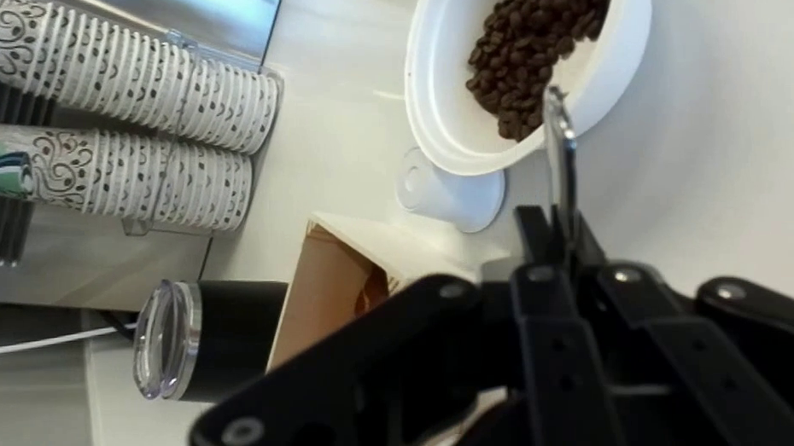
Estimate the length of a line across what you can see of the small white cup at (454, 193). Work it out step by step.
Actual size ≈ 5.9 cm
Edge pixels: (397, 177), (501, 206)
Apparent size = √((501 − 397)² + (206 − 177)²) = 108 px
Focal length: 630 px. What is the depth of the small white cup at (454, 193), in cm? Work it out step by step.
Depth = focal length × actual size ÷ apparent size = 630 × 5.9 ÷ 108 = 34.4 cm
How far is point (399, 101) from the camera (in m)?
0.47
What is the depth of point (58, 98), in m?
0.59
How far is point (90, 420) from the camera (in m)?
0.66
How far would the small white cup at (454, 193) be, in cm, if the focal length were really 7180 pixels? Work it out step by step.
Depth = focal length × actual size ÷ apparent size = 7180 × 5.9 ÷ 108 = 392.2 cm
